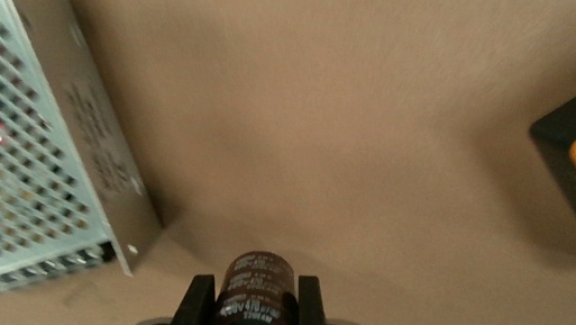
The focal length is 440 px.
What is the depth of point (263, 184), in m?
0.181
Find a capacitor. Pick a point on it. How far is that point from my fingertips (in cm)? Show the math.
Where the fingertips would meet: at (254, 316), depth ≈ 16.4 cm
Capacitor: at (250, 314), depth ≈ 12.6 cm
Ahead = object depth − fingertip depth = 12.6 − 16.4 = -3.8 cm
Right of the fingertips ≈ 0.1 cm
Down from the fingertips ≈ -1.5 cm
Total distance = √(ahead² + right² + down²) = √((-3.8)² + 0.1² + (-1.5)²) = 4.1 cm
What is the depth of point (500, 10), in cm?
15.9
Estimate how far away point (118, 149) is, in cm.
17.1
